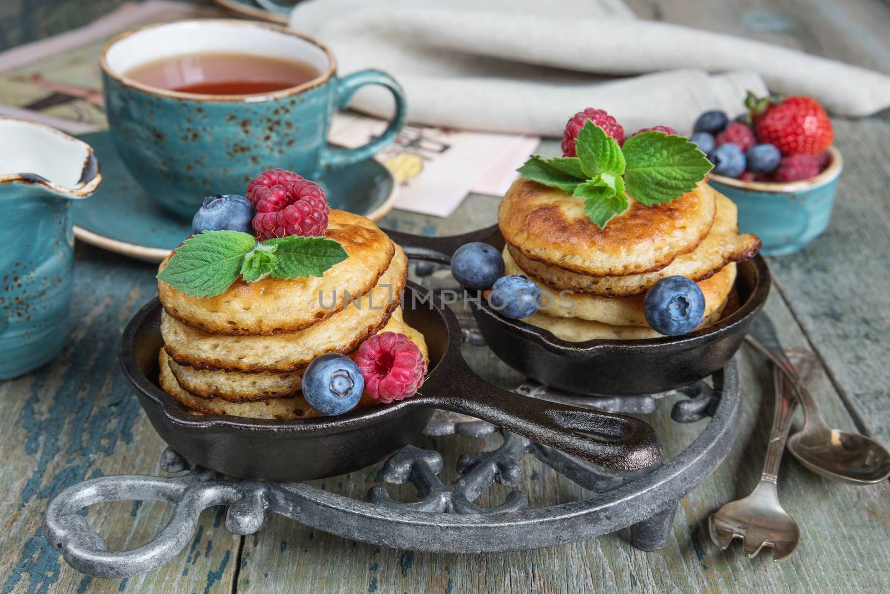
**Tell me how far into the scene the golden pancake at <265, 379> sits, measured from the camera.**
about 0.375m

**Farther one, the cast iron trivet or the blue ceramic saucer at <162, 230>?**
the blue ceramic saucer

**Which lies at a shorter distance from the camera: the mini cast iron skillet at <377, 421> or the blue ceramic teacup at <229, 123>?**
the mini cast iron skillet

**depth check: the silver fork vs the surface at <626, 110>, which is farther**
the surface at <626, 110>

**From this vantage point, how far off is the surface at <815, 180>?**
about 0.541m

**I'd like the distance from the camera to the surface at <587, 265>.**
about 0.399m

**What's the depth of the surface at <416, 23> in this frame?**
about 0.681m

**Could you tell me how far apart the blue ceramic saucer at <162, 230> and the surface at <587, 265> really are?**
about 0.202m

